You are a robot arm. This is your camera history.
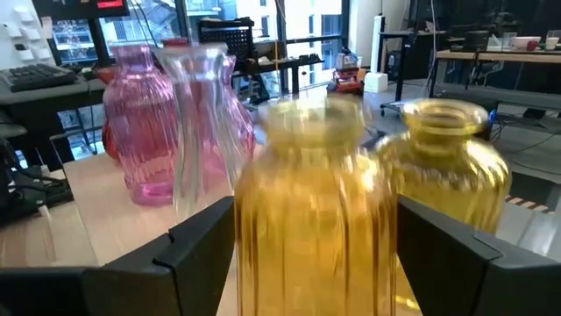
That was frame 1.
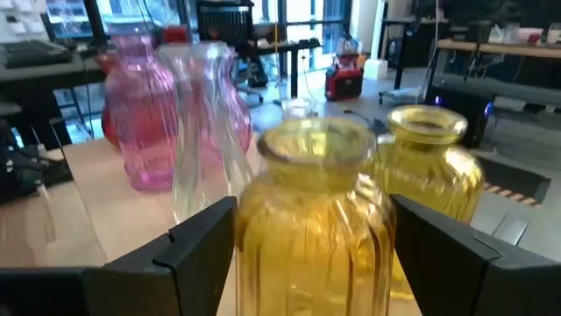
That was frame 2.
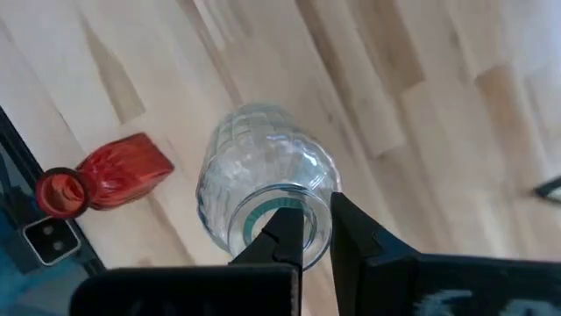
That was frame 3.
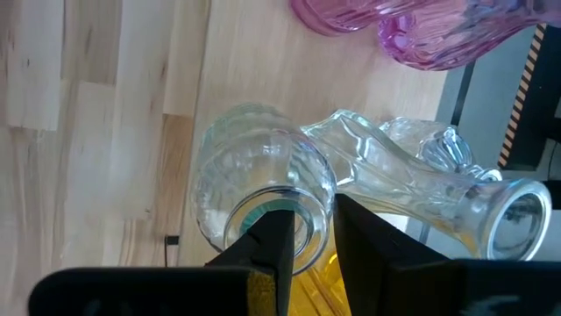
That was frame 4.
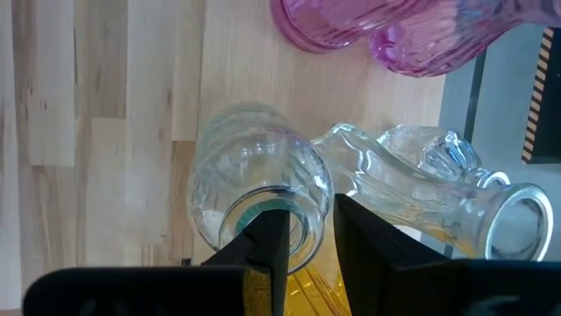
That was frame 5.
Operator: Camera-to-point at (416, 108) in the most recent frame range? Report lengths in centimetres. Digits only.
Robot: 23
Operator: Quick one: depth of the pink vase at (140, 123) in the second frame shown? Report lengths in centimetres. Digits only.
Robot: 23
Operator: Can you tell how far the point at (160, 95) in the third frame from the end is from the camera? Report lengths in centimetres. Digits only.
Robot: 29
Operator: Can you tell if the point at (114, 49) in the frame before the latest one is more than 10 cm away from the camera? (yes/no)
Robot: yes
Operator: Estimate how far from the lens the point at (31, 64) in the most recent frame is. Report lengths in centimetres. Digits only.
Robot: 25
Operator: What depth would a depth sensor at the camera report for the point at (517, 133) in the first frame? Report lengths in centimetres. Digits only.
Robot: 275
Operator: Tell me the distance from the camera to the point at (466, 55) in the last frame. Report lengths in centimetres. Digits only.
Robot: 16
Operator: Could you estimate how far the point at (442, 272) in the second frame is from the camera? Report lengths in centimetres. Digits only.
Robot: 7
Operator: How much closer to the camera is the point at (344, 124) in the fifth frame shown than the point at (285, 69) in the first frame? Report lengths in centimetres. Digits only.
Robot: 253
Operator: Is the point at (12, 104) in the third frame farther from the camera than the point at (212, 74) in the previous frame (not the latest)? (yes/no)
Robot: yes
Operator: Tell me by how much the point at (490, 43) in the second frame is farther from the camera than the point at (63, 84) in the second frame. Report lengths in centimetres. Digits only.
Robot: 150
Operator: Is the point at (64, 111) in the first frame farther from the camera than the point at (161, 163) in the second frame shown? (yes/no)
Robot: yes
